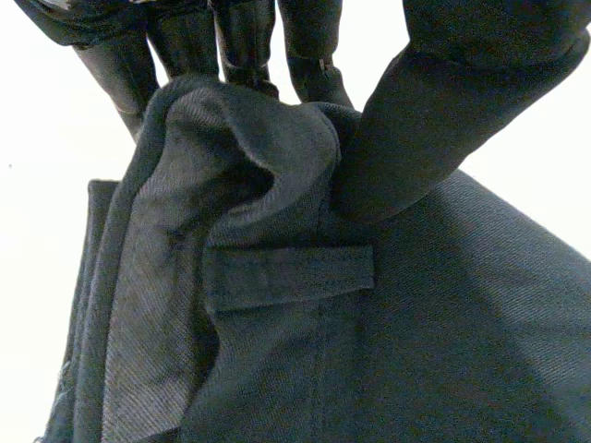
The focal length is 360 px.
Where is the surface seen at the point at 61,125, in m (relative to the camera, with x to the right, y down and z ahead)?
(-0.417, -0.177, 0.638)

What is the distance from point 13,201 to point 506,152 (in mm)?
988

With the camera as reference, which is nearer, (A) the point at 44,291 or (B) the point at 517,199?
(A) the point at 44,291

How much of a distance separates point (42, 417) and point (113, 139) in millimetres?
456

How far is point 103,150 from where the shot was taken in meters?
0.642

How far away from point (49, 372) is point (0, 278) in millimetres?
167

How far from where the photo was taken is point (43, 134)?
62.9cm

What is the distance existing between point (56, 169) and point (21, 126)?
0.333ft

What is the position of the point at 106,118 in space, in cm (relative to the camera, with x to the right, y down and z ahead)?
(-34.6, -19.4, 65.6)

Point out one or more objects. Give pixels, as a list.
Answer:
- shorts (277,352)

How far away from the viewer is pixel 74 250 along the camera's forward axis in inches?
23.51

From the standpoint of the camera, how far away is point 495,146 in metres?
0.821

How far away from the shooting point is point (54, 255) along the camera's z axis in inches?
23.11

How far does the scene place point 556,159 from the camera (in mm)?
855

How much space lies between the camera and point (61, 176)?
61.8 centimetres

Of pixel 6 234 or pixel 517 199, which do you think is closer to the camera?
pixel 6 234

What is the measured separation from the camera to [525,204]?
80.4cm
